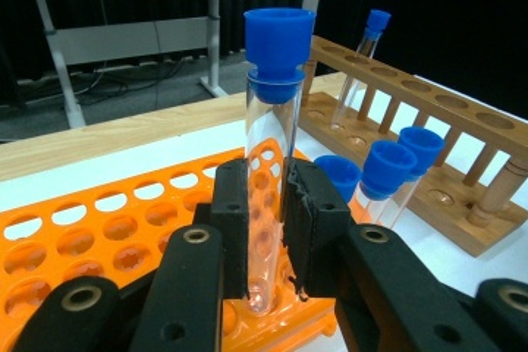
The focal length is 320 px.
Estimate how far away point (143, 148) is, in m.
0.31
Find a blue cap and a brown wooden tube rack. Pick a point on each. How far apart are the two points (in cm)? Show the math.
Blue cap: at (420, 140), depth: about 12.5 cm
Brown wooden tube rack: at (468, 209), depth: about 24.5 cm
Difference in the image plane: about 11.5 cm
Depth difference = 24.5 - 12.5 = 12.0 cm
Total distance = sqrt(difference in the image plane^2 + depth difference^2) = sqrt(11.5^2 + 12.0^2) = 16.6 cm
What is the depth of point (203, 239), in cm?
7.0
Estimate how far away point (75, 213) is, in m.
0.24
